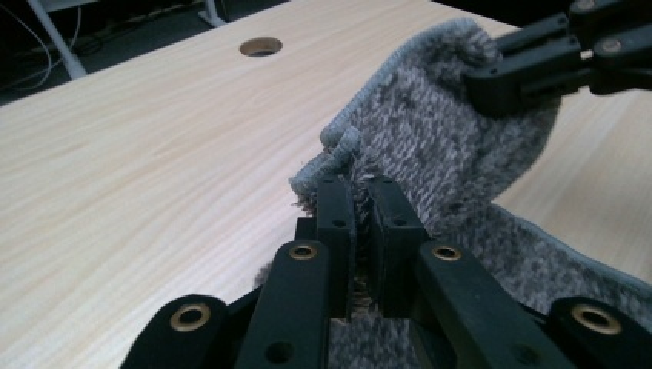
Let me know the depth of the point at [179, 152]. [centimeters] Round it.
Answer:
27cm
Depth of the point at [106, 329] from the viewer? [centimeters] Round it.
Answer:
18cm
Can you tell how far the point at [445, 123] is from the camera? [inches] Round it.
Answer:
5in
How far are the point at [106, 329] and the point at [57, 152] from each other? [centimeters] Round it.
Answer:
17cm
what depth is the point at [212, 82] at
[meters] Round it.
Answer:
0.34m
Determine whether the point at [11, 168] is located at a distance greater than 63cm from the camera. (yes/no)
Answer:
No
